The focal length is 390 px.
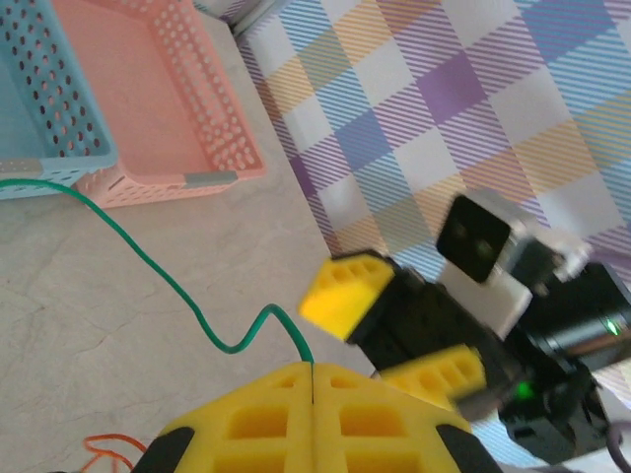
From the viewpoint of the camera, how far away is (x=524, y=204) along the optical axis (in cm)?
62.0

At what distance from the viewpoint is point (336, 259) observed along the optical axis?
0.229 meters

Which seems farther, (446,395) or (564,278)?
(564,278)

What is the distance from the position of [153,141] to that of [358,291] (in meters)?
0.361

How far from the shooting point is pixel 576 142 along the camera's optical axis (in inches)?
22.56

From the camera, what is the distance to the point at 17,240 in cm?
31.3

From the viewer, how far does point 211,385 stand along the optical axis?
1.332 ft

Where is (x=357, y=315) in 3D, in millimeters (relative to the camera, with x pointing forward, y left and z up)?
(237, -29, -48)

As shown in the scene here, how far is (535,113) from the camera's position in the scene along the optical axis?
23.31 inches

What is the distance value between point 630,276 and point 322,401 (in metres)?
0.683

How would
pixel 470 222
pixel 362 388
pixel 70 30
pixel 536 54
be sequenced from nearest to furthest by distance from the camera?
pixel 362 388
pixel 470 222
pixel 70 30
pixel 536 54

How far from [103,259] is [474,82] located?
1.965ft

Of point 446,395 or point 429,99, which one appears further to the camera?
point 429,99

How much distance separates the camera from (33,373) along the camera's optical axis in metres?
0.288

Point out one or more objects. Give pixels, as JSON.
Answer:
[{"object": "green cable", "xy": [149, 264]}]

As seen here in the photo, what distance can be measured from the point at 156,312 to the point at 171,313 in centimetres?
1.7

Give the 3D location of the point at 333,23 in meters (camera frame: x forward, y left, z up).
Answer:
(0.720, -0.045, 0.402)

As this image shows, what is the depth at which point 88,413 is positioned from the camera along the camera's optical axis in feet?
1.005
